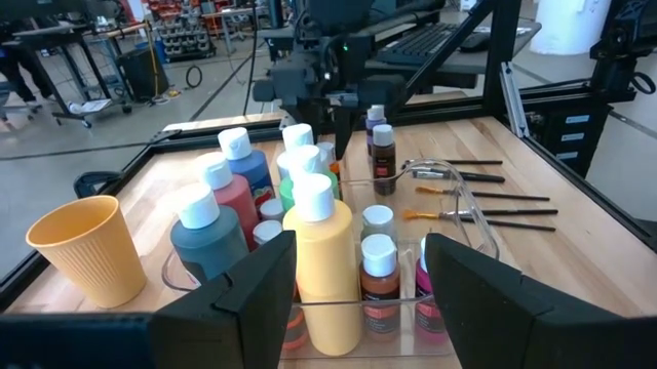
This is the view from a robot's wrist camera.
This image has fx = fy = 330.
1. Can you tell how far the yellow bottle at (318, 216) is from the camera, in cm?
22.1 cm
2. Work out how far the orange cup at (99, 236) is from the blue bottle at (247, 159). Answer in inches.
6.5 in
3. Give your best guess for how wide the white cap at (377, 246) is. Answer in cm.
2.4 cm
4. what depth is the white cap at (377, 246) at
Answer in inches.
10.1 in
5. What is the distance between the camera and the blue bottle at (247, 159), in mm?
318 mm
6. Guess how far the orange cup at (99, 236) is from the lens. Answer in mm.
320 mm
